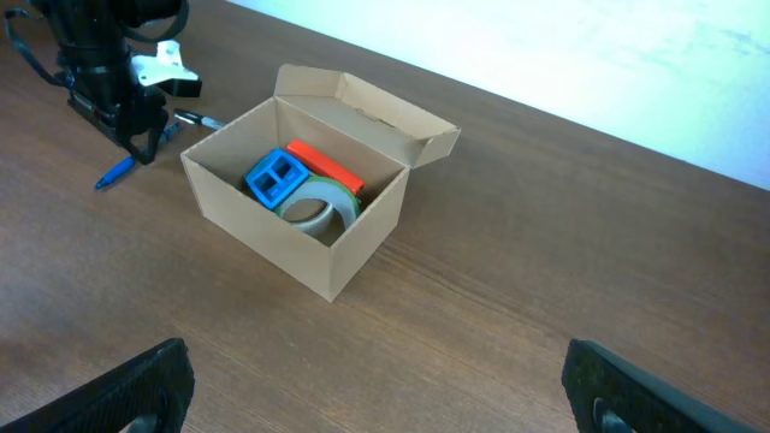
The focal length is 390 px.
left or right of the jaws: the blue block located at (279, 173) Left, as far as I can tell.
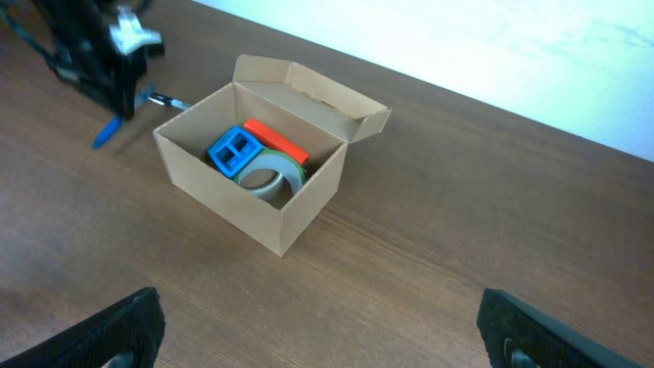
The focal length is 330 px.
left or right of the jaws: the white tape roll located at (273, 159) Left, as far as I can tell.
